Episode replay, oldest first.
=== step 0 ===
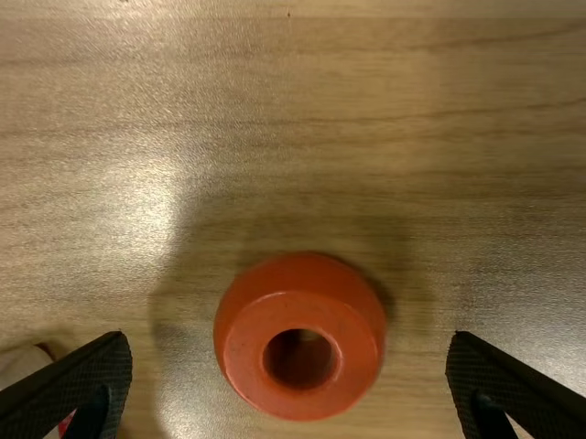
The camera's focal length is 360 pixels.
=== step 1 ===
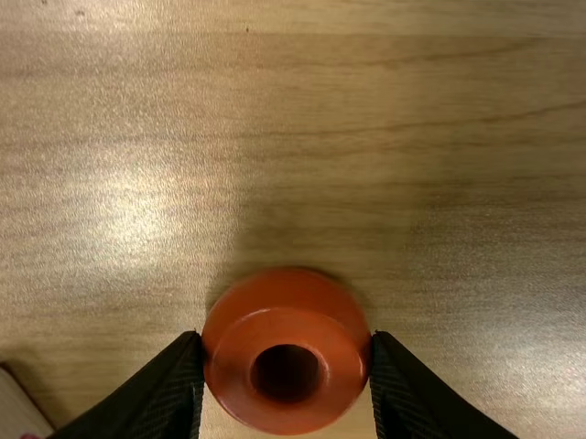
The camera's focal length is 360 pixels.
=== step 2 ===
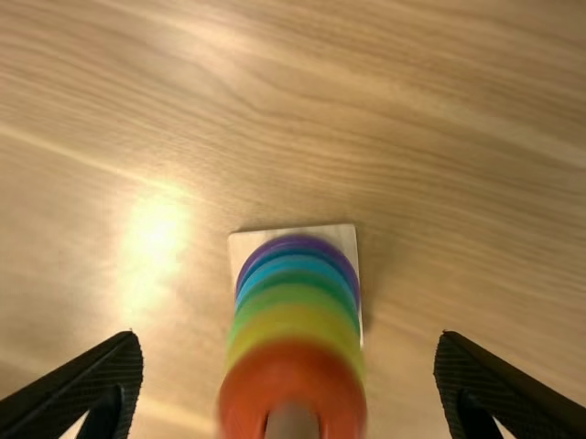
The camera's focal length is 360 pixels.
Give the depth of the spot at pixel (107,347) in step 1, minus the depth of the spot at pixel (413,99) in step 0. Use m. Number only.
0.02
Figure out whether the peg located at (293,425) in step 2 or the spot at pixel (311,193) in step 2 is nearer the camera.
peg located at (293,425) in step 2
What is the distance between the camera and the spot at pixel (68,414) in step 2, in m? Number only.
0.07
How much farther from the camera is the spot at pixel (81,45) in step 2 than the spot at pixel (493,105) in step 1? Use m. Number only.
0.16
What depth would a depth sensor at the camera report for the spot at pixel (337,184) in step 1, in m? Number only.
0.09
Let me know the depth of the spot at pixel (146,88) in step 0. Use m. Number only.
0.09
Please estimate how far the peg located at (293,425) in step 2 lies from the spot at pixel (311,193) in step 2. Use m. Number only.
0.17
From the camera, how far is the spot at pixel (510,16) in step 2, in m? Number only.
0.23
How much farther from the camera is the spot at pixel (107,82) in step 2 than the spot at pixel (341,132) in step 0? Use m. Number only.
0.16
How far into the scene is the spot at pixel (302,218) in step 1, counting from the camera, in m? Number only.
0.09
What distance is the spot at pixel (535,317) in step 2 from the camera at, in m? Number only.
0.25
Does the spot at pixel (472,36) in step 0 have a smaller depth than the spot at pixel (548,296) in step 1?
Yes
